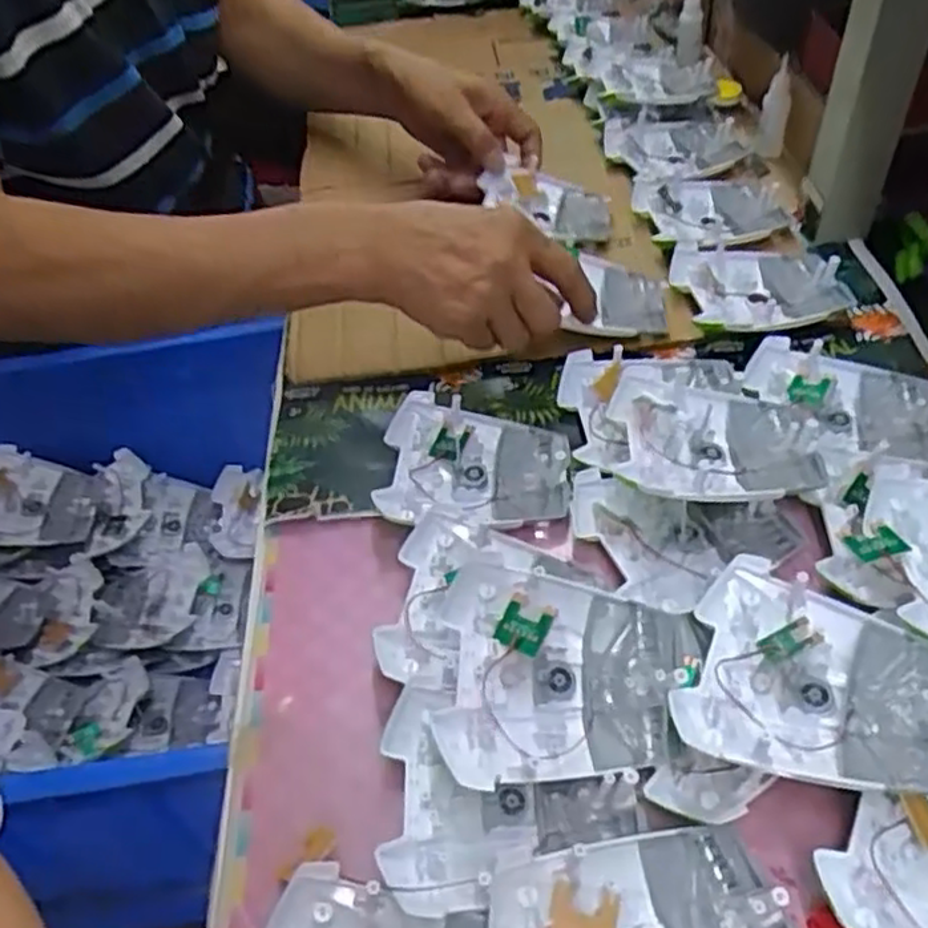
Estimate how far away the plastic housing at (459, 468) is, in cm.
50.8
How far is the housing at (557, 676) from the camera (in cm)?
38.3
